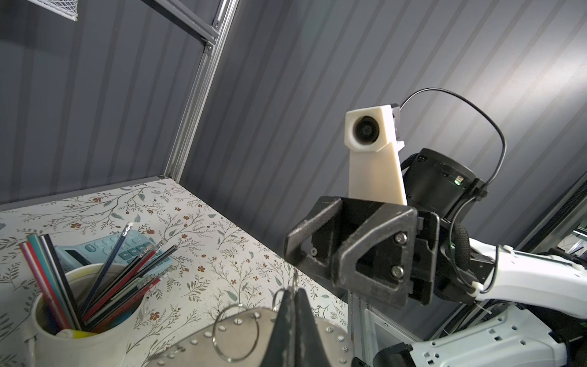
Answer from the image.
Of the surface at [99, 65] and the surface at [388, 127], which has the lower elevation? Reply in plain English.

The surface at [99, 65] is lower.

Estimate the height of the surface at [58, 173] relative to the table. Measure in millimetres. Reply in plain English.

Its height is 35 millimeters.

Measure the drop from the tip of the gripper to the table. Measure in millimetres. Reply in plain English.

I'd estimate 321 millimeters.

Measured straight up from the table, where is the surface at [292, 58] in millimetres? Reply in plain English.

Its height is 500 millimeters.

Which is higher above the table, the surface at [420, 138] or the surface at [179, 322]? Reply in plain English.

It's the surface at [420, 138].

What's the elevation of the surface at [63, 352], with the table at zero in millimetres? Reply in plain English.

It's 97 millimeters up.

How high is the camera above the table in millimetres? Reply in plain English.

It's 391 millimeters up.

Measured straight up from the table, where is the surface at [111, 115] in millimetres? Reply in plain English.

Its height is 173 millimeters.

